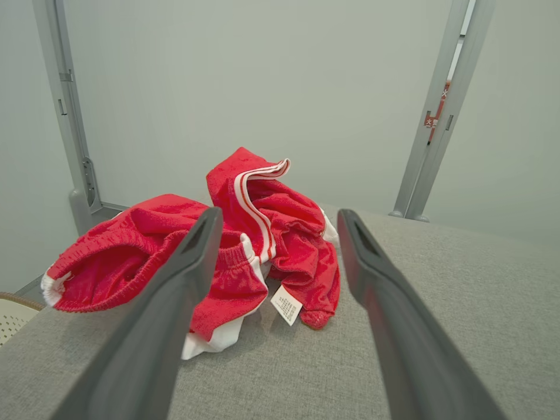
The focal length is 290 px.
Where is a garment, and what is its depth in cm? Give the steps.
Pixel: (268, 212)
Edges: (229, 157), (338, 296)
Size in the image = √((338 - 229)² + (296 - 157)²) = 177 px
True size ≈ 18.4 cm
Distance from the camera = focal length · true size / size in the image = 290 · 18.4 / 177 = 30.1 cm
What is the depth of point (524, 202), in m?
0.67
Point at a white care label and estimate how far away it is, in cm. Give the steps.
Pixel: (287, 304)
Edges: (275, 294), (296, 315)
Size in the image = √((296 - 275)² + (315 - 294)²) = 30 px
True size ≈ 2.6 cm
Distance from the camera = focal length · true size / size in the image = 290 · 2.6 / 30 = 25.1 cm
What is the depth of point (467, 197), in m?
0.71
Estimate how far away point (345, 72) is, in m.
0.66
